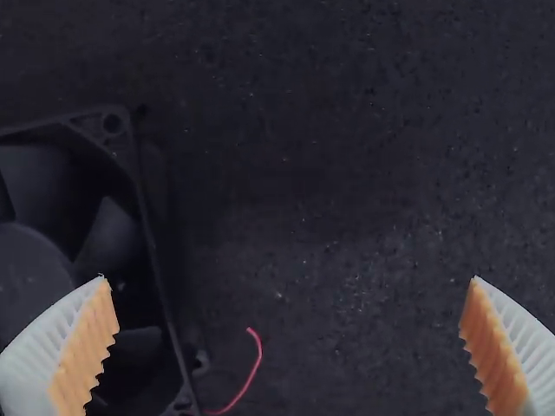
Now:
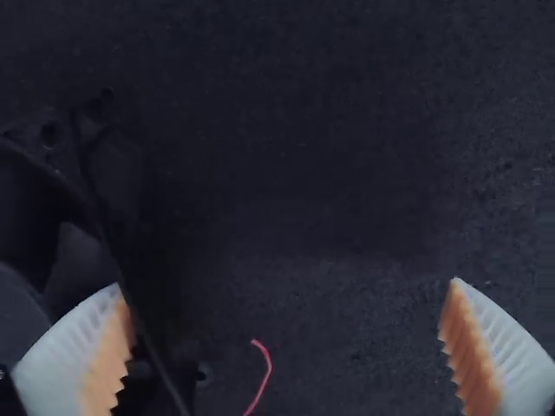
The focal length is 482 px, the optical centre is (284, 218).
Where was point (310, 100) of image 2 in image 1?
[303, 118]
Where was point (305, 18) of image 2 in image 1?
[301, 53]
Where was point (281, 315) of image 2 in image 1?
[275, 303]
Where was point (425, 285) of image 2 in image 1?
[399, 279]
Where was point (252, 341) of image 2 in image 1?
[247, 328]
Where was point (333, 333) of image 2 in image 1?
[320, 321]
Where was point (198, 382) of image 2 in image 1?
[194, 369]
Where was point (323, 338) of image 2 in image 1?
[311, 326]
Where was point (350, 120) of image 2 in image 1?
[335, 135]
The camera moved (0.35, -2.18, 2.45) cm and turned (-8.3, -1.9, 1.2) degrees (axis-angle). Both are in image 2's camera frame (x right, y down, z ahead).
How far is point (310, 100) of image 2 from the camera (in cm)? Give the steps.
In image 1: (303, 118)
Lens distortion: small
Without the rotation = (303, 118) rotated by (8.3, 1.9, -1.2) degrees = (317, 42)
Parallax in y = 42 - 100 = -58 px
Pixels from centre = 42 - 218 = -176 px
Depth = (focal length * move down - pixels from centre * move ahead) / parallax = (482 * (-2.18) - (-176) * 2.45) / (-58) = (-1050.76 - (-431.2)) / (-58) = -619.56 / (-58) = 10.7 cm
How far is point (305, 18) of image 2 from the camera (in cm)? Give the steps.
In image 1: (301, 53)
Lens distortion: too large to triangulate
Estimated depth: about 10.0 cm
